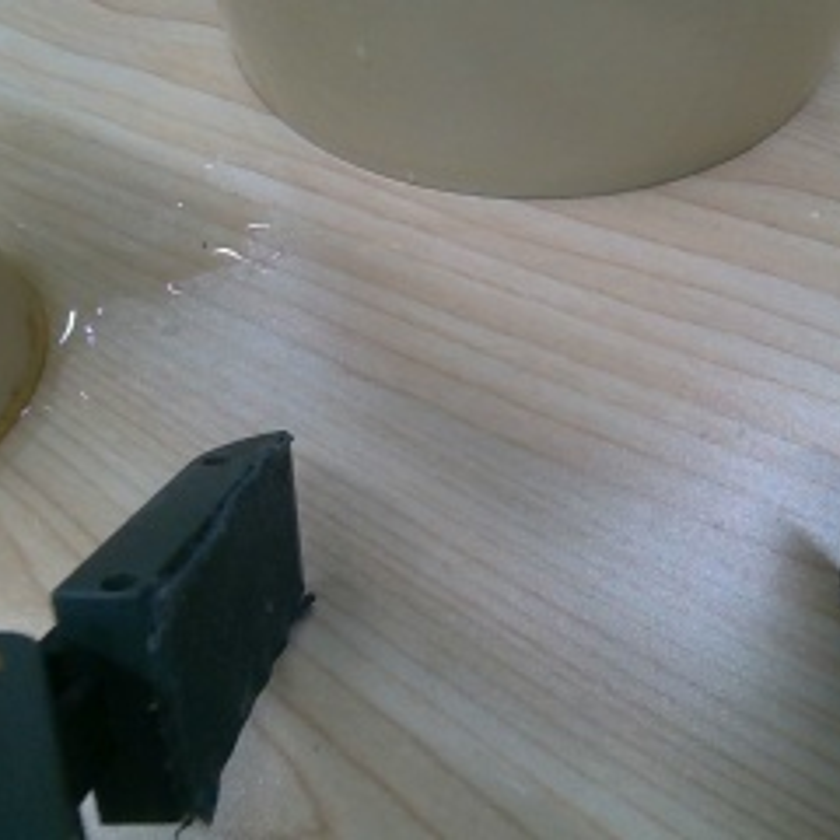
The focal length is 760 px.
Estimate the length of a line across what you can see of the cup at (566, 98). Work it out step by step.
Actual size ≈ 10.3 cm
Endpoints: (264, 98), (803, 98)
Size in pixels = 803 - 264 = 539 px
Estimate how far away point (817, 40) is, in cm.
13.5
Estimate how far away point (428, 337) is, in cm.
12.4
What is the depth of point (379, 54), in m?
0.119
